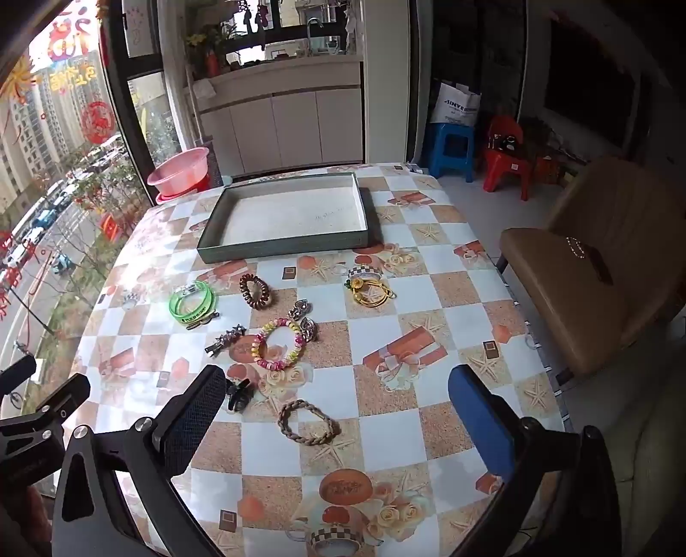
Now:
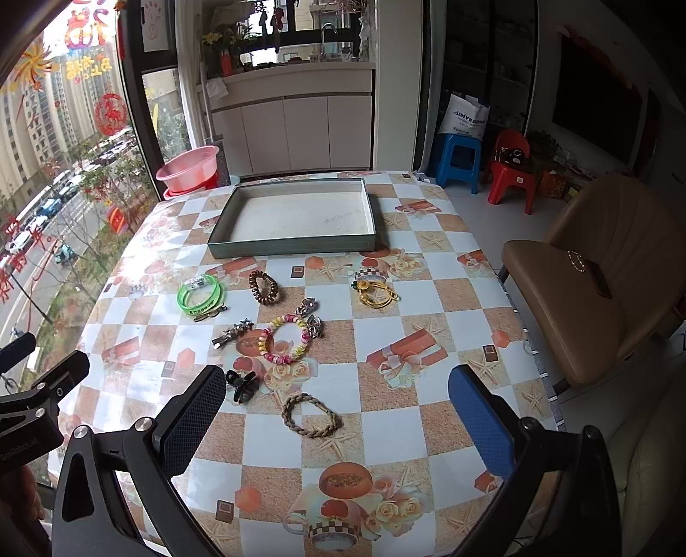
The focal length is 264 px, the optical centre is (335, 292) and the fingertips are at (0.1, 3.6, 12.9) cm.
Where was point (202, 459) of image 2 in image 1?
[202, 469]
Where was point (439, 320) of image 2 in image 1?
[437, 317]
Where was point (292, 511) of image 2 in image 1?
[294, 519]
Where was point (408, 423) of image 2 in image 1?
[407, 426]
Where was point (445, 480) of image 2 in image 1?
[445, 483]
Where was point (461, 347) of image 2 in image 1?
[461, 344]
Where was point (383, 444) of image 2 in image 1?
[383, 450]
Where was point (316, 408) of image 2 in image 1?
[313, 415]
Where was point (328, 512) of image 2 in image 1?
[329, 518]
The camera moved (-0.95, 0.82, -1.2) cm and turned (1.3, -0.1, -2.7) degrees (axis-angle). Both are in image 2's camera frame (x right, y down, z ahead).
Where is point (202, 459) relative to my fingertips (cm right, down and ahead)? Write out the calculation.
Same point in image 1: (202, 469)
Lens distortion: too large to triangulate
Depth by eye ~ 22.9 cm
Right of the camera ~ -15.2 cm
Down from the camera ~ 19.0 cm
Offset = (right, down, depth) - fingertips = (-15.2, 19.0, 22.9) - (0.1, 3.6, 12.9) = (-15.3, 15.4, 10.0) cm
If I closed now, would that point be between the fingertips? no
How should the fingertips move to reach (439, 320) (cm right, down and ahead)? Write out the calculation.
Same point in image 1: (437, 317)
Lens distortion: small
Corrected for the turn = (437, 317) rotated by (-1.3, 0.1, 2.7) degrees = (436, 328)
Parallax in y = 328 - 320 = 8 px, too small to triangulate
Depth by eye ~ 34.8 cm
Right of the camera ~ 14.5 cm
Down from the camera ~ 3.9 cm
Offset = (right, down, depth) - fingertips = (14.5, 3.9, 34.8) - (0.1, 3.6, 12.9) = (14.4, 0.3, 21.9) cm
If I closed now, would that point be between the fingertips? no
